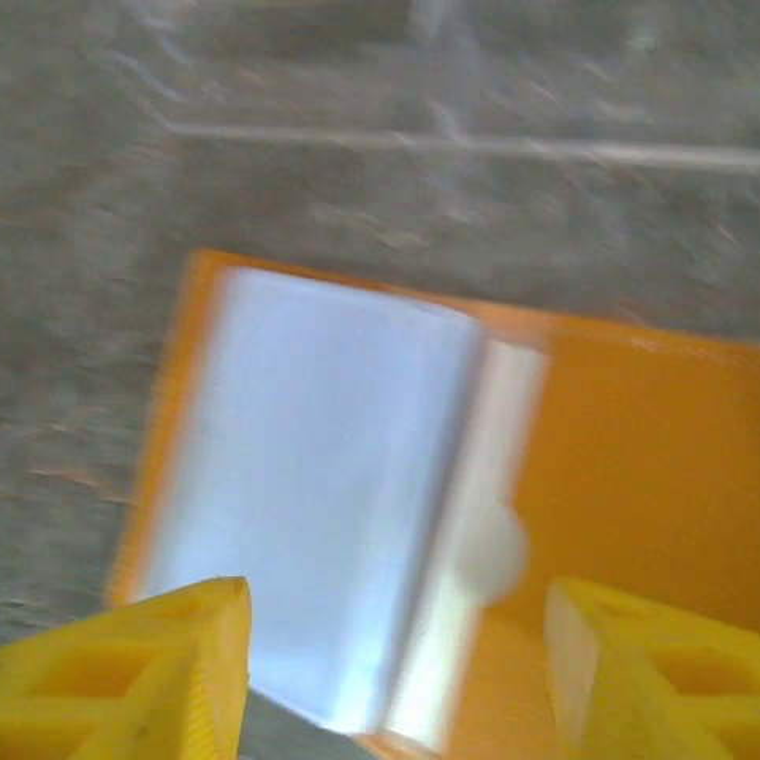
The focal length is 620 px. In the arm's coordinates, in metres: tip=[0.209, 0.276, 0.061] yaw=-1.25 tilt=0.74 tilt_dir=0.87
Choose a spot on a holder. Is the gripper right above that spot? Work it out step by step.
Holder: pixel (676, 477)
Where the gripper would land: (486, 568)
Error right in the picture ~ 0.038 m
Error up in the picture ~ 0.019 m
Picture right, in the arm's axes = (cos(yaw), sin(yaw)) = (cos(-1.25), sin(-1.25)) = (0.315, -0.949)
Picture up, in the arm's axes = (-sin(yaw), cos(yaw)) = (0.949, 0.315)
Move = error right * picture right + error up * picture up = 0.038 * (0.315, -0.949) + 0.019 * (0.949, 0.315) = (0.030, -0.030) m
Goal = tip + move = (0.209, 0.276) + (0.030, -0.030) = (0.239, 0.246) m
Distance to move = sqrt(0.030**2 + (-0.030)**2) = 0.042 m
Lined up (within 0.02 m)? 0.042 >= 0.02, so no
